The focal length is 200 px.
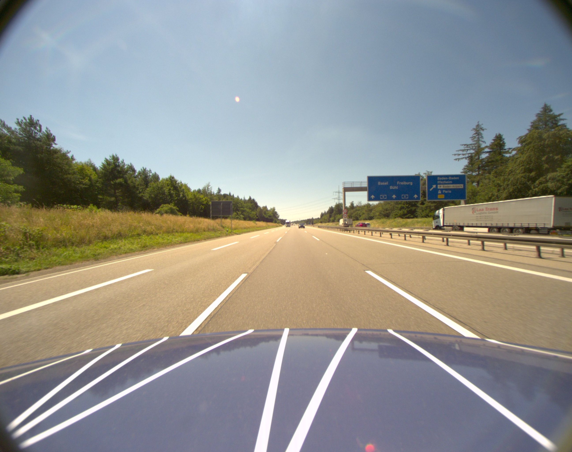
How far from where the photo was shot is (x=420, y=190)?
1384 inches

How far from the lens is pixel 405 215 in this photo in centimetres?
7820

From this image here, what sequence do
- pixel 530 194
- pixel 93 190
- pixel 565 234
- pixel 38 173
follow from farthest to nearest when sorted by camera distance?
pixel 530 194
pixel 93 190
pixel 38 173
pixel 565 234

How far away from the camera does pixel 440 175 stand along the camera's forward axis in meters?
35.0

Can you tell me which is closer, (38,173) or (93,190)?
(38,173)

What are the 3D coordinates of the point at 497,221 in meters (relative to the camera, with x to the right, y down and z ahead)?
(24.59, -0.82, 23.50)

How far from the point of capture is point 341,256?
379 inches

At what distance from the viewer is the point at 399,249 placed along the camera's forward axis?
36.5 ft

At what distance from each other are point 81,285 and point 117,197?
37002 millimetres

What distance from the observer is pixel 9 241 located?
8754mm

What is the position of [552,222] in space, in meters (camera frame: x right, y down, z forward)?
(24.46, -0.56, 18.51)

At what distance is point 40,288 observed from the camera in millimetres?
6147

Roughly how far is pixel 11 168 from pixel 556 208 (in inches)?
1880

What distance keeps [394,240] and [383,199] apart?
71.2ft

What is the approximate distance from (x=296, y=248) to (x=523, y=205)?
83.2 ft

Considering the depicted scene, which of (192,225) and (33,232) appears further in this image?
(192,225)

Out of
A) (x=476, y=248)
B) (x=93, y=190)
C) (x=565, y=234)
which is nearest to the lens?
(x=476, y=248)

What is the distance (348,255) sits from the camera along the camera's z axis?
32.0 ft

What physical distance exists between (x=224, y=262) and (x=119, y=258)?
7096 millimetres

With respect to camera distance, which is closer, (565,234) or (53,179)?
(565,234)

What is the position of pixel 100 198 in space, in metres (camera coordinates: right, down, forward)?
(-32.32, -5.21, 34.85)

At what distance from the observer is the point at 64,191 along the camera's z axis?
28.7 m

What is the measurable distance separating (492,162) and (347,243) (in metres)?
79.0
